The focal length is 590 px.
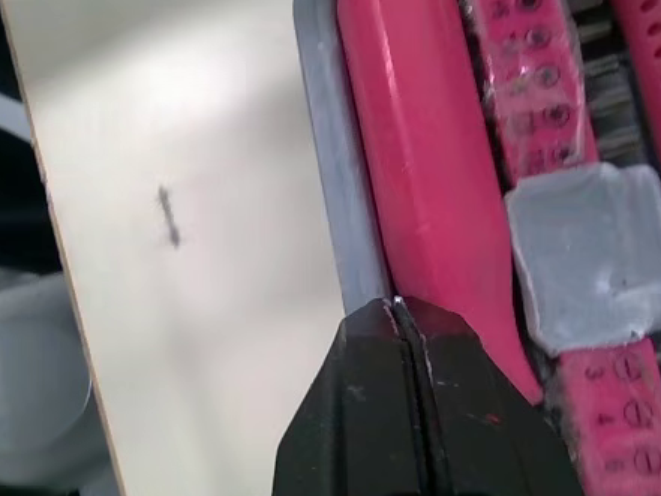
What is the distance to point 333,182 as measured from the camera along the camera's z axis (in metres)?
0.12

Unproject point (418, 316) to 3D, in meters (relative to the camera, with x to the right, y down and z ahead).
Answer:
(0.014, 0.011, 0.089)

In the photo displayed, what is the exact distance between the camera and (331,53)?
0.12m

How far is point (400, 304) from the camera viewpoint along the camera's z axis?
9.5cm

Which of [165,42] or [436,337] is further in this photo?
[165,42]

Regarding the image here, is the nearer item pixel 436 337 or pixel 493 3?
pixel 436 337

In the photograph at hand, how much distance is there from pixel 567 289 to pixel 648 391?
2.3 cm

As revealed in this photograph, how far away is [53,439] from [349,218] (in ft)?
0.69

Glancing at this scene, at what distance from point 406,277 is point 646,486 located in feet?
0.18

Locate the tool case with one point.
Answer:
[327, 135]

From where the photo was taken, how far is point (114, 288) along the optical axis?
0.16 meters

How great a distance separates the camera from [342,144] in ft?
0.38

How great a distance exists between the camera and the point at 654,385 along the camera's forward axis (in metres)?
0.10

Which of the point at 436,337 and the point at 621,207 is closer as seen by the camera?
the point at 436,337

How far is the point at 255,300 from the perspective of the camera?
14.2 cm

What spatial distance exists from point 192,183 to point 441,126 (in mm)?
71

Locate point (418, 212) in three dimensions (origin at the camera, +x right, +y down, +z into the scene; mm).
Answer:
(16, -6, 106)

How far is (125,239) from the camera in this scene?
158 millimetres
